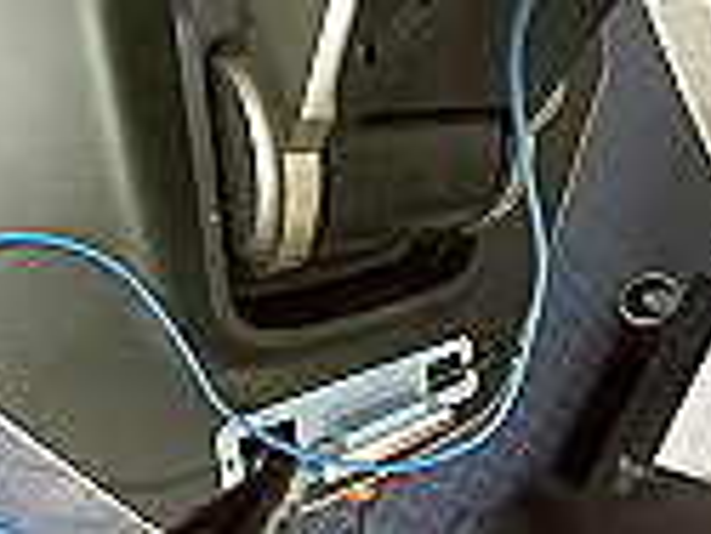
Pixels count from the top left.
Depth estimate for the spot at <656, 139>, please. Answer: 119.1 centimetres
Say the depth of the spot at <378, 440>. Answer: 34.1 centimetres
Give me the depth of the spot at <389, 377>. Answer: 38.0 centimetres
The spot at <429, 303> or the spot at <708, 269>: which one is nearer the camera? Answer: the spot at <429, 303>
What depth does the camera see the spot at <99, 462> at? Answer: 28.0 centimetres
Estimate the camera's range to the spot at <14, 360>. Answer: 25.5 centimetres
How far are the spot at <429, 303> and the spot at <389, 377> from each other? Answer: 6.4 centimetres
